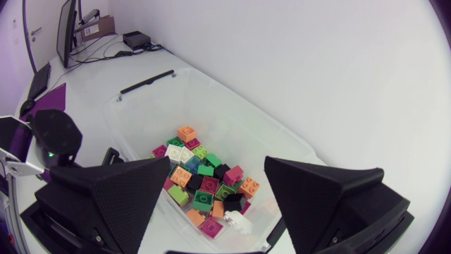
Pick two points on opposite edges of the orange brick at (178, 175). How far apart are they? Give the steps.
Actual size ≈ 3.2 cm
Edges: (173, 172), (188, 181)
Size in pixels = √((188 − 173)² + (181 − 172)²) = 17 px
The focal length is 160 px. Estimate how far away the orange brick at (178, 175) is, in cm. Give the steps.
Depth = focal length × actual size / size in pixels = 160 × 3.2 / 17 = 30.1 cm
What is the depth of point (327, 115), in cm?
36.4
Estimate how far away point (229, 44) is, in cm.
50.0
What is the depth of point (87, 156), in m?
0.298
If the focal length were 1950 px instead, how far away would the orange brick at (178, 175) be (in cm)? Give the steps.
Depth = focal length × actual size / size in pixels = 1950 × 3.2 / 17 = 367.1 cm
